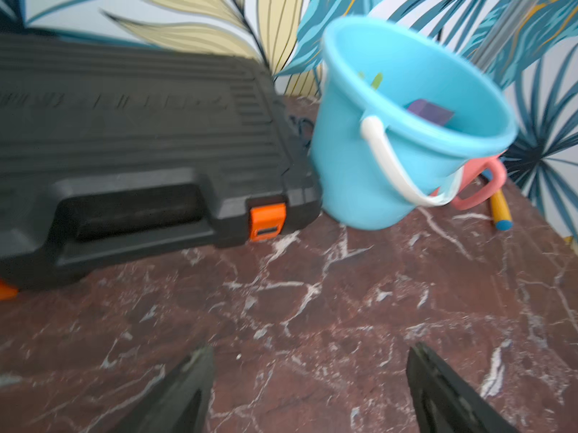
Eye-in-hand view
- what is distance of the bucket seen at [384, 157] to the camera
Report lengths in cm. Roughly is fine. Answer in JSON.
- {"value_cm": 20}
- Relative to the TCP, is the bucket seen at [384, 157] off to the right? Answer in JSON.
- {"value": true}
